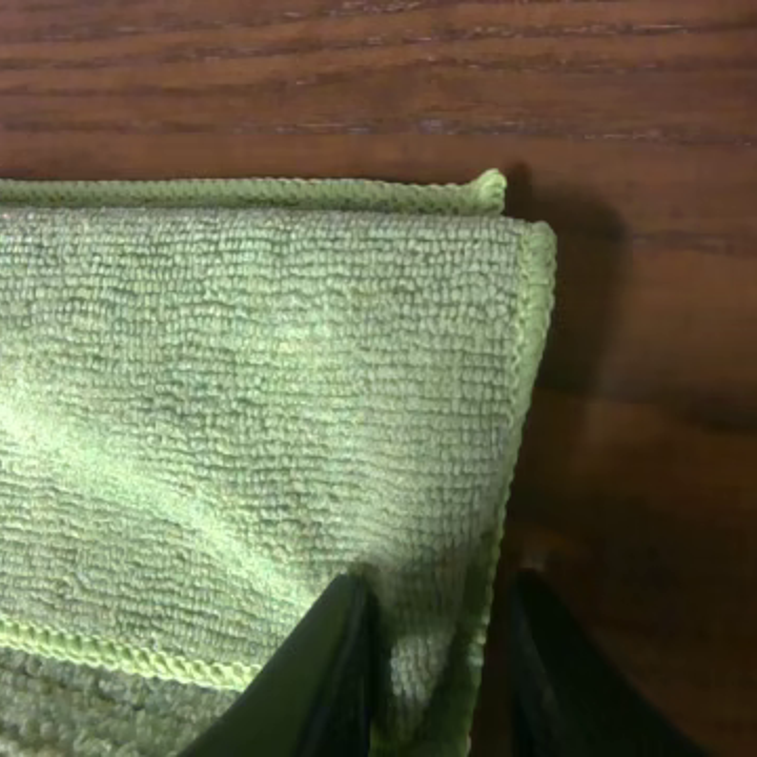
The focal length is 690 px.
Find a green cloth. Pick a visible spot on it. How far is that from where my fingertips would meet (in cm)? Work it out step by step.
Where the fingertips would meet: pixel (423, 626), depth ≈ 9.5 cm
Green cloth: pixel (144, 400), depth ≈ 10.9 cm
Forward = object depth − fingertip depth = 10.9 − 9.5 = 1.4 cm
Right of the fingertips ≈ -4.5 cm
Down from the fingertips ≈ -3.1 cm
Straight-line distance = √(forward² + right² + down²) = √(1.4² + (-4.5)² + (-3.1)²) = 5.6 cm
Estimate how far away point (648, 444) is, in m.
0.103
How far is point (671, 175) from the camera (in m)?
0.107
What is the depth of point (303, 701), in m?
0.061
